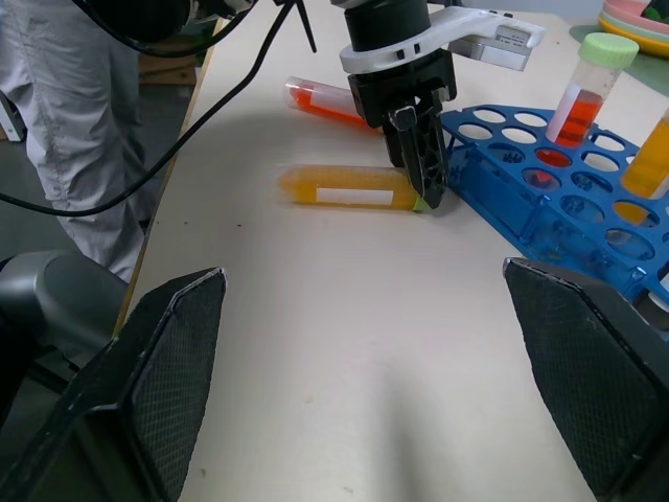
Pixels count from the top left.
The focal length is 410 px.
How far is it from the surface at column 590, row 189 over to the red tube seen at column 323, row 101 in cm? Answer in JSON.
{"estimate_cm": 23.3}
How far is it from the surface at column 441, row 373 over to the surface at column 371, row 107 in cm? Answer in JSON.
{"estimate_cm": 17.2}
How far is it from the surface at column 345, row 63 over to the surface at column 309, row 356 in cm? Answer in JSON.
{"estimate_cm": 18.2}
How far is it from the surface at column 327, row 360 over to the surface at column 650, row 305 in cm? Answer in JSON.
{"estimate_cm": 18.0}
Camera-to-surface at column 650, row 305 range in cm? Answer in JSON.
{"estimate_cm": 22.4}
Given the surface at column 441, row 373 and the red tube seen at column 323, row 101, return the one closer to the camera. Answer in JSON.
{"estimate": "surface at column 441, row 373"}
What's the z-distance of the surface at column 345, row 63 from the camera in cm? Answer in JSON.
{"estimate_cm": 26.2}
